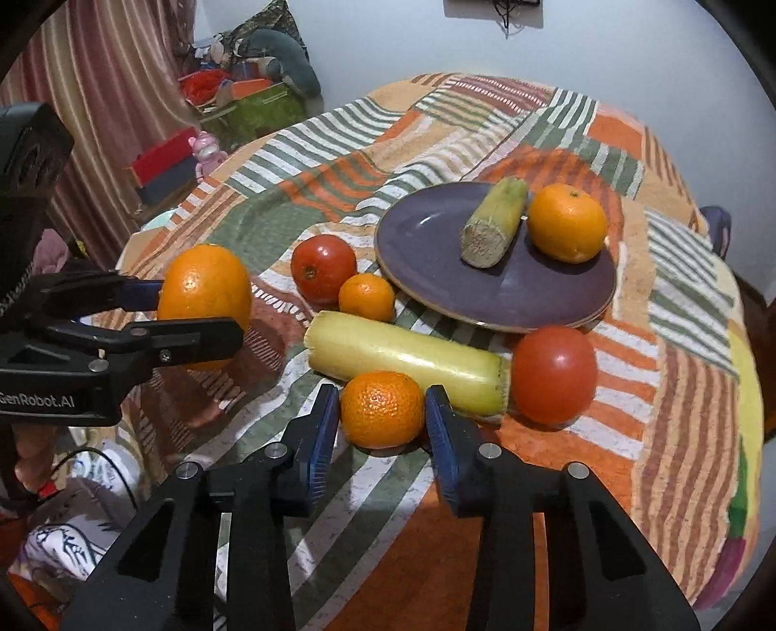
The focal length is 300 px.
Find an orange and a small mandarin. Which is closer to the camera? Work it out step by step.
Orange: pixel (567, 224), depth ≈ 17.2 cm
Small mandarin: pixel (380, 408), depth ≈ 10.9 cm
Comparison: 10.9 < 17.2
Closer to the camera: small mandarin
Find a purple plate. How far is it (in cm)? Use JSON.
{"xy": [426, 243], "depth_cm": 22.7}
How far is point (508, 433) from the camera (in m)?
0.133
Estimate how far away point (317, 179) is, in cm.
30.4
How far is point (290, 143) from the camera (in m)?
0.358
